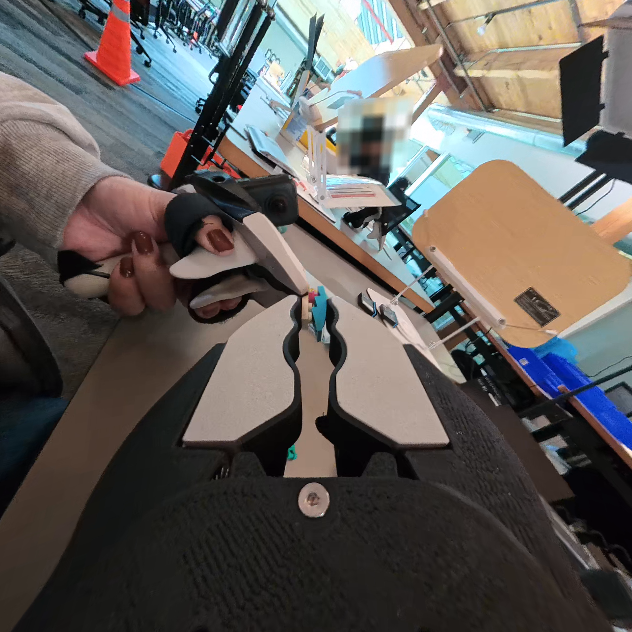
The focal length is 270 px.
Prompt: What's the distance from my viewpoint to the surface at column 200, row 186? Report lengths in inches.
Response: 6.6 inches

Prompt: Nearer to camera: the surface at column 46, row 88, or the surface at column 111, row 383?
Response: the surface at column 111, row 383

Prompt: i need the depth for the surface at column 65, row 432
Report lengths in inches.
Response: 5.2 inches

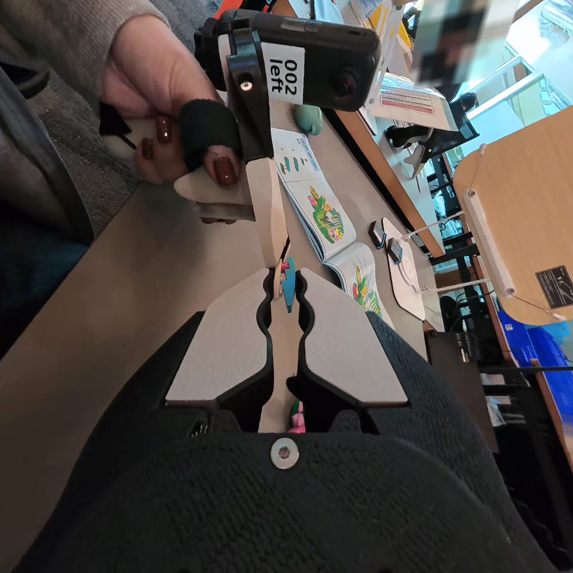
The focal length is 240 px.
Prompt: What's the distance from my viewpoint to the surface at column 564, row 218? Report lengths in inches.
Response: 16.0 inches

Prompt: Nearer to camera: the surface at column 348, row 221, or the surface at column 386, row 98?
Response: the surface at column 348, row 221

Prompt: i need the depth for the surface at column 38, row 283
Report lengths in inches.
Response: 8.7 inches

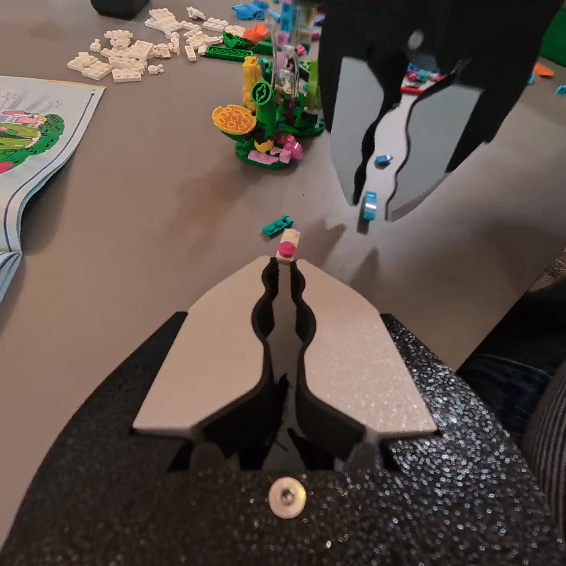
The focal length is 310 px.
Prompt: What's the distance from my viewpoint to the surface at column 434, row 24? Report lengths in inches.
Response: 4.8 inches

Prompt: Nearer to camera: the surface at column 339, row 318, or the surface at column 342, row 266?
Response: the surface at column 339, row 318

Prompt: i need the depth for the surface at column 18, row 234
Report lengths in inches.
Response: 7.0 inches

